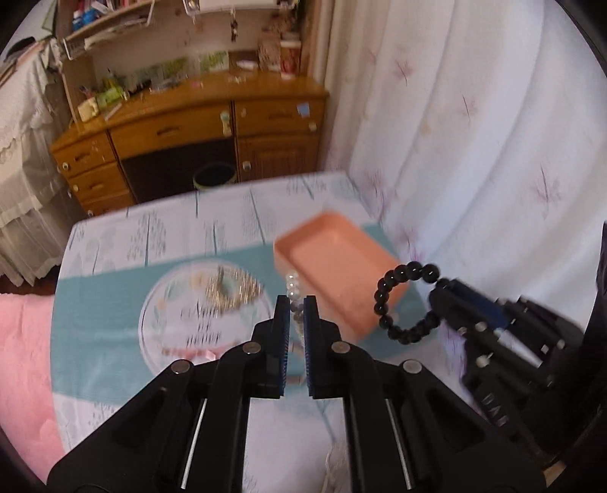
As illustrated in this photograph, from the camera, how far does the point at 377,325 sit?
30.3 cm

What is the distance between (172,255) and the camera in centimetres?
35.5

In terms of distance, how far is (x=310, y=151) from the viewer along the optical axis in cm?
94.1

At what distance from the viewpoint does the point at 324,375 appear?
0.071 metres

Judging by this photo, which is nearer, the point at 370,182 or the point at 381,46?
the point at 381,46

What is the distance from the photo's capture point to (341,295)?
33.6 cm

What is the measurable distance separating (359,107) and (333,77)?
0.733ft

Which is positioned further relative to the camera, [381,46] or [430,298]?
[381,46]

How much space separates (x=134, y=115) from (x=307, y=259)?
798mm

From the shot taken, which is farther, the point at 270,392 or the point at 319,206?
the point at 319,206

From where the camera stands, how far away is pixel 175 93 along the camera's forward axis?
0.708 metres

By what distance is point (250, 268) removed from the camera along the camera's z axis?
1.163ft

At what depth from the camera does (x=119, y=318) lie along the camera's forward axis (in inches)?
10.70

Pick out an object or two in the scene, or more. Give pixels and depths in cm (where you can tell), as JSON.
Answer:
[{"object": "peach tray", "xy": [330, 258], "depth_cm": 37.8}, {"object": "white pearl bracelet", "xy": [292, 284]}, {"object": "black bracelet", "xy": [412, 269]}]

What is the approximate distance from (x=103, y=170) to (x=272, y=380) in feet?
3.546

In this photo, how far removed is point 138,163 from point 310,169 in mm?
757

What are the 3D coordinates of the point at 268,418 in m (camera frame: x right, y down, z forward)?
(-0.036, 0.223, 0.223)

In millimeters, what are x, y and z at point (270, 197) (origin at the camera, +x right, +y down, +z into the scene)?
(-54, -81, 455)
